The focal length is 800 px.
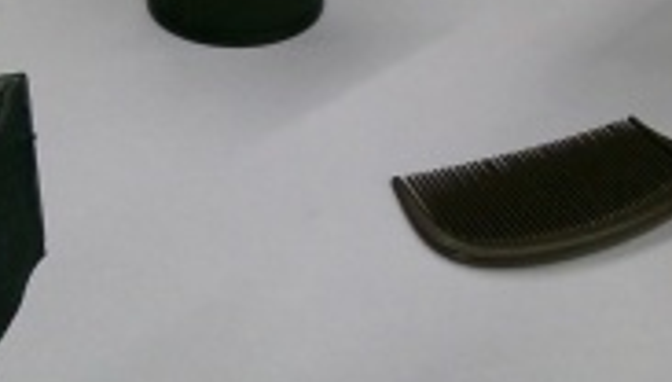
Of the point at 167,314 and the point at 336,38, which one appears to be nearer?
the point at 167,314

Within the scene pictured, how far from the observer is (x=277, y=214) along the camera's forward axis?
275 mm

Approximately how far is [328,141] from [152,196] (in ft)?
0.231

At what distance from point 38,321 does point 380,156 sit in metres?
0.133

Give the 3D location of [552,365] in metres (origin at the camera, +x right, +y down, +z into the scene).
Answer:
(0.063, 0.050, 0.239)

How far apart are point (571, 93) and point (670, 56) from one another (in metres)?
0.064

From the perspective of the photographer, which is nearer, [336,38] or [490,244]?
[490,244]

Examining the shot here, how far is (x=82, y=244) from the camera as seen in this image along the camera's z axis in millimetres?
258

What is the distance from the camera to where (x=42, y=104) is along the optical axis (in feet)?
1.014

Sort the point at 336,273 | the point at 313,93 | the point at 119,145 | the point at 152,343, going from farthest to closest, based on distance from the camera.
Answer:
the point at 313,93, the point at 119,145, the point at 336,273, the point at 152,343

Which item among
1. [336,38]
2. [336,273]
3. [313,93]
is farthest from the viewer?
[336,38]

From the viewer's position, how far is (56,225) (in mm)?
263

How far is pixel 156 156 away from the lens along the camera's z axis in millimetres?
292

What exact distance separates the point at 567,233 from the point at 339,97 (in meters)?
0.107

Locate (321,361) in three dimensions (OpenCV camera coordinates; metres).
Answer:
(-0.004, 0.048, 0.233)

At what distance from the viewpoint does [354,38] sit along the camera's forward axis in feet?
1.183

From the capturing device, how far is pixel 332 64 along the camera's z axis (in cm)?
34.4

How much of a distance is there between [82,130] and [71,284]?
0.248 ft

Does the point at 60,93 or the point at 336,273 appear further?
the point at 60,93

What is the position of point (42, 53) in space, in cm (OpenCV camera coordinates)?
(-12.6, -5.9, 33.5)

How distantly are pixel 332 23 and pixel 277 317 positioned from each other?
0.562ft

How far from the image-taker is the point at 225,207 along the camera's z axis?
0.275 m

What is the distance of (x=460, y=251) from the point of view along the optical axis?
0.265 metres
